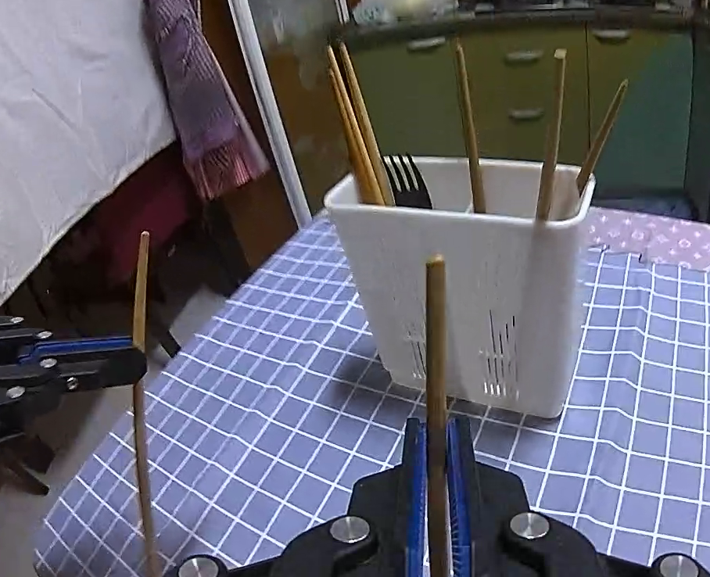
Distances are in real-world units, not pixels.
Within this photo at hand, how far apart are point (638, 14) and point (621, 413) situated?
1.593 m

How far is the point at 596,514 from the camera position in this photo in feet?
0.771

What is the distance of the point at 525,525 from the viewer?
0.241 ft

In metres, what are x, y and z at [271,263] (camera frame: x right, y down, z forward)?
(-0.098, -0.030, 0.562)

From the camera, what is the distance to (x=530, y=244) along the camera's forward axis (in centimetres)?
21.6

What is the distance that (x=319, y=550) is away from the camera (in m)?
0.072

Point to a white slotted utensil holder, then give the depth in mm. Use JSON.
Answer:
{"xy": [472, 288], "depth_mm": 256}

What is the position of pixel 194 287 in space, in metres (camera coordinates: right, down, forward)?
(-0.709, -0.012, 2.040)

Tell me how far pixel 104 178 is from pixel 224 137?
0.356m

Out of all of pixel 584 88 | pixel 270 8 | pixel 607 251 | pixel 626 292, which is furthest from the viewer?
pixel 584 88

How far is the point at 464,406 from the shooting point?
33.0 cm

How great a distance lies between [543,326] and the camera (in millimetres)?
247

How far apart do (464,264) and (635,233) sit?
29.9cm

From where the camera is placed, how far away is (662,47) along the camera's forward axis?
126.4cm

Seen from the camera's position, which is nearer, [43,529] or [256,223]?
[43,529]

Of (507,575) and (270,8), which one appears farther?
(270,8)

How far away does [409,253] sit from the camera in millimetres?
263

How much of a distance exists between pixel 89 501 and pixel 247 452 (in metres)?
0.163
